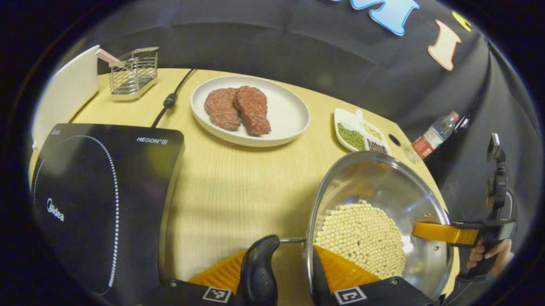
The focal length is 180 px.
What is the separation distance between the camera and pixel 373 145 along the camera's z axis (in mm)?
345

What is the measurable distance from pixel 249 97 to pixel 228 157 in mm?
137

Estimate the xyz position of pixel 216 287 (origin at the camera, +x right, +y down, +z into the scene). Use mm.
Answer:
(-35, 85, 65)

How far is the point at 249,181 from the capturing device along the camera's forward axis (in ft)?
0.680

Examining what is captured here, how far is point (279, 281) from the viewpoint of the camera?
127mm

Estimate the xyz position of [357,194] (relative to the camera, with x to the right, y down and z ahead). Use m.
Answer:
(0.120, 0.066, 0.217)

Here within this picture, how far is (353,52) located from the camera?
1.335ft

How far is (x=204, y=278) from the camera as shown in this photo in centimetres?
7.3

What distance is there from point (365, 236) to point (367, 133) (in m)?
0.287

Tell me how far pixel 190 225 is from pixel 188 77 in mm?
390

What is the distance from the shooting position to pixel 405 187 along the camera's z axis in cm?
21.3

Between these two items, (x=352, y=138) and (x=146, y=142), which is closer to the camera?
(x=146, y=142)

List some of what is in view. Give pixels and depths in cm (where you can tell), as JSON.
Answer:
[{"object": "steel pot", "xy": [372, 185], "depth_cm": 21.9}, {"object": "wire rack", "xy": [132, 73]}, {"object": "black induction cooktop", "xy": [102, 200]}, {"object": "white plate", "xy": [286, 114], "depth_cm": 32.3}, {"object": "cable", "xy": [172, 100]}]

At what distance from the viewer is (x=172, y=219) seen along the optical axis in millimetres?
145

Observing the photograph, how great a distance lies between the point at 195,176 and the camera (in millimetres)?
189

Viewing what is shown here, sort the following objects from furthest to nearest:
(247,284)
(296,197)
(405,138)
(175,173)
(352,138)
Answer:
(405,138) > (352,138) > (296,197) > (175,173) > (247,284)

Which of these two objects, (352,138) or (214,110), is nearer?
(214,110)

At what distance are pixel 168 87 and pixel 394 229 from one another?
21.03 inches
